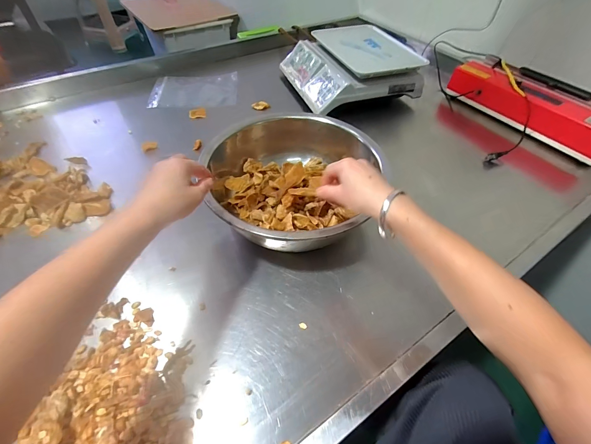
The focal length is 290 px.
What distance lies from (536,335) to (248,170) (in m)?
0.545

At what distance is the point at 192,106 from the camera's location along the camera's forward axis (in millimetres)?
881

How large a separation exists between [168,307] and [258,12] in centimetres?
207.6

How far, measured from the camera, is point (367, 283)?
508 millimetres

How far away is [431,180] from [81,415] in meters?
1.070

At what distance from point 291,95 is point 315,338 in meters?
0.766

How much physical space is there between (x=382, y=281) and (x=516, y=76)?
2.600 ft

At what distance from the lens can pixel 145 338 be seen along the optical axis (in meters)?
0.443

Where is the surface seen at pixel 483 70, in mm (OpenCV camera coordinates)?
(558, -451, 872)

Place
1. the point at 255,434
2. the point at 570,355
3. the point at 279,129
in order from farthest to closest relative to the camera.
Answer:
the point at 279,129 > the point at 255,434 > the point at 570,355

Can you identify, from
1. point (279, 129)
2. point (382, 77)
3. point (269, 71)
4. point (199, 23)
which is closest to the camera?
point (279, 129)

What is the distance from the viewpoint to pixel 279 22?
1825mm

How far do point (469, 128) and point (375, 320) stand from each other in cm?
76.3

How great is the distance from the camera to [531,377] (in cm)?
26.5

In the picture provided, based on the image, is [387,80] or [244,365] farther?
[387,80]

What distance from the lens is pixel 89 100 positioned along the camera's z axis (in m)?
0.875

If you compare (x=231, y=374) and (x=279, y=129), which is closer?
(x=231, y=374)

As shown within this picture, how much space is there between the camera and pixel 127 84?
37.52 inches

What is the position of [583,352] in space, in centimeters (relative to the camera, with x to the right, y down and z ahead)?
(24.4, 11.0, 24.9)

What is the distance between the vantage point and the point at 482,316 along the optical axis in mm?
299

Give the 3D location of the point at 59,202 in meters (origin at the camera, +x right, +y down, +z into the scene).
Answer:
(-0.478, -0.038, 0.594)

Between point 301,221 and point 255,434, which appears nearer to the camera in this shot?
point 255,434

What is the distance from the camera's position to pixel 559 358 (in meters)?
0.248
